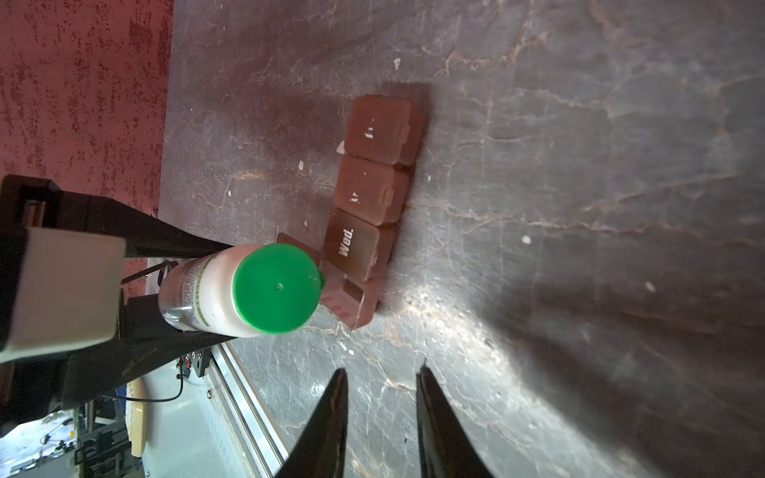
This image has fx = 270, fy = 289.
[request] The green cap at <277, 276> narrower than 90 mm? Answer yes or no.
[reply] yes
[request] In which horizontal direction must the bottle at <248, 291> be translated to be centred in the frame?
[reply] right
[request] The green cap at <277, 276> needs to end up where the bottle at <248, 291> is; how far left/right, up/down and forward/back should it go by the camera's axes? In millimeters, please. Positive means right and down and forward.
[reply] (-12, 6, -3)
